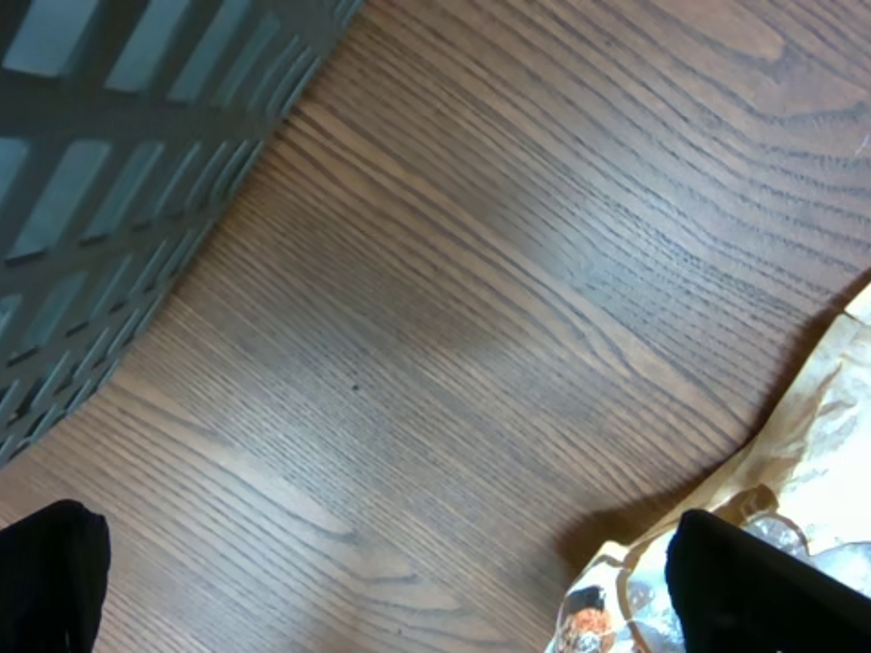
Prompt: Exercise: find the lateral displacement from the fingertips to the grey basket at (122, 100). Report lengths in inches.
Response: Left by 1.8 in

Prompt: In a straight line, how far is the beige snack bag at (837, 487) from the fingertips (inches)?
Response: Approximately 9.0 in

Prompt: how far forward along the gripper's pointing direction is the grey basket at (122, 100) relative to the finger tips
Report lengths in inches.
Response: Approximately 1.7 in

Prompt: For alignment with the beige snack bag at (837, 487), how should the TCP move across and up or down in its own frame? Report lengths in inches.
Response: Right by 7.2 in and down by 3.4 in

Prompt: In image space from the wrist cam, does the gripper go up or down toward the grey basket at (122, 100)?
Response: Up

